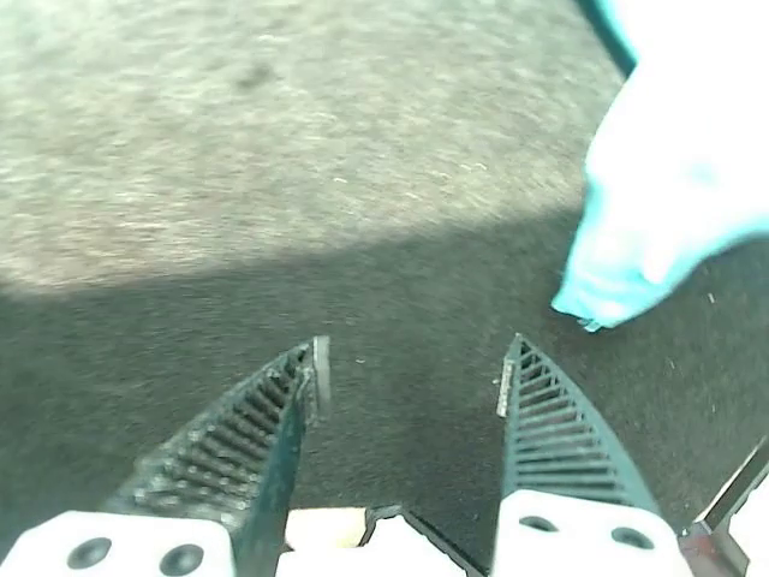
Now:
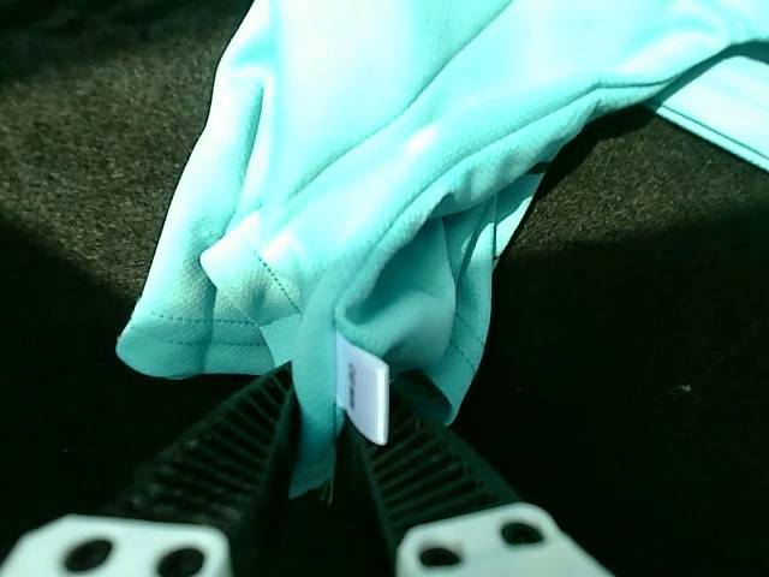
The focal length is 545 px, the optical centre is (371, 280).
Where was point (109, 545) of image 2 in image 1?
on the gripper
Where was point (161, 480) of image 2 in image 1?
on the gripper
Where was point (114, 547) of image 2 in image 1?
on the gripper
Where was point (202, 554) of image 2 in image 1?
on the gripper
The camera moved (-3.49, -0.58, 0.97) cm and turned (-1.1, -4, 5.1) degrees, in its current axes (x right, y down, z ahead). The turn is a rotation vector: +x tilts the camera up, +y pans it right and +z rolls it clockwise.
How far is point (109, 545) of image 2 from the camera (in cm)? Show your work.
In image 1: it moves with the camera, so can't triangulate
Estimated depth ≈ 7.1 cm
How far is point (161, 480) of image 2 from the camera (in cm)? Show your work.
In image 1: it moves with the camera, so can't triangulate
Estimated depth ≈ 8.7 cm
